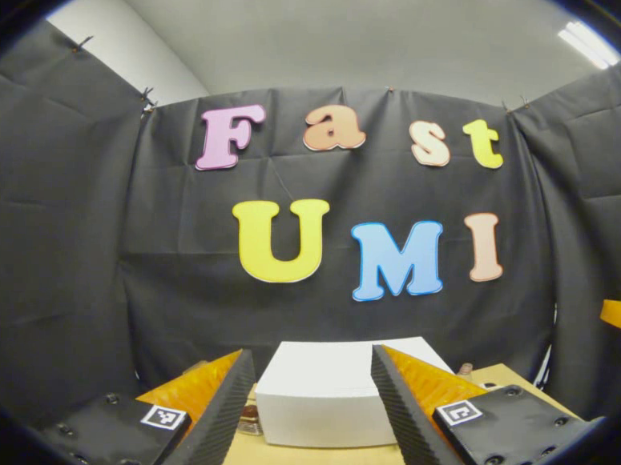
camera distance: pixel (485, 218) less than the white microwave oven seen at (316, 412)?
A: No
B: Yes
A
If you measured from the camera, would pixel (191, 261) or pixel (341, 398) be closer?
A: pixel (341, 398)
B: pixel (191, 261)
A
Camera distance of pixel (421, 155)?
A: 609 millimeters
B: 2586 millimeters
C: 987 millimeters
D: 1597 millimeters
C
If I drew a straight line from pixel (421, 155) to the white microwave oven seen at (316, 412), how long would it be?
A: 1868 millimeters
B: 634 millimeters
C: 369 millimeters
D: 1088 millimeters
D
closest to cam between pixel (385, 138) and pixel (165, 318)?
A: pixel (165, 318)
B: pixel (385, 138)
A
How far off is pixel (359, 242) from whoever took this picture?
A: 624 millimeters
B: 917 millimeters
B
how far is pixel (191, 261) from pixel (385, 138) in real life
A: 958 millimeters
B: 1887 millimeters
A
